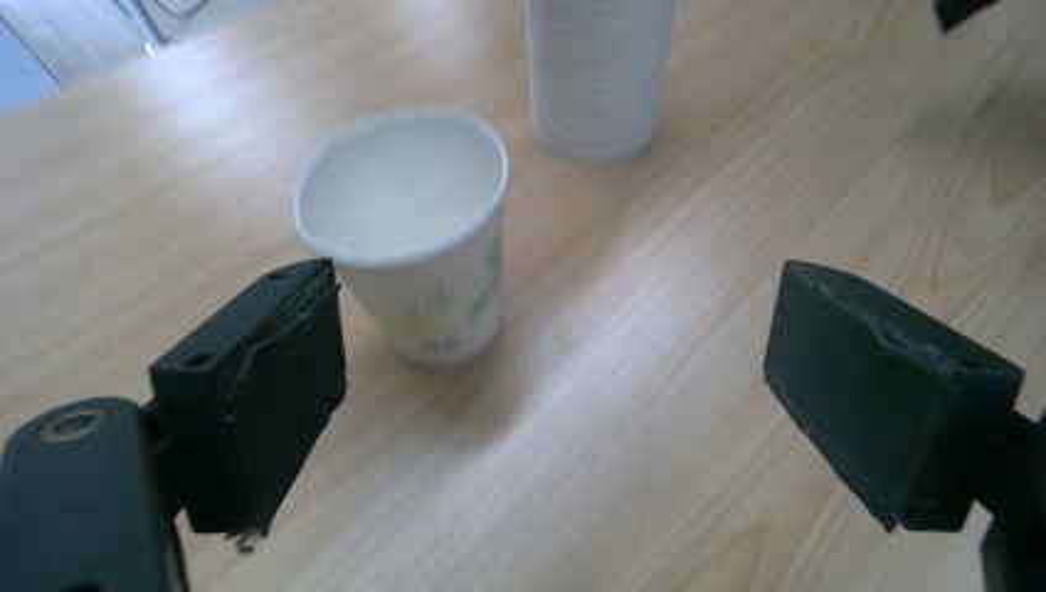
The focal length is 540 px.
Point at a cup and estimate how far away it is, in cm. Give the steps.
Location: (400, 191)
Endpoints: (400, 109), (400, 351)
Span in the image = 351 - 109 = 242 px
Real span: about 9.1 cm
Distance from the camera = focal length * real span / span in the image = 540 * 9.1 / 242 = 20.3 cm
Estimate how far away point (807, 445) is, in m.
0.194
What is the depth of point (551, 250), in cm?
25.6
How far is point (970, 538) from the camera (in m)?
0.173
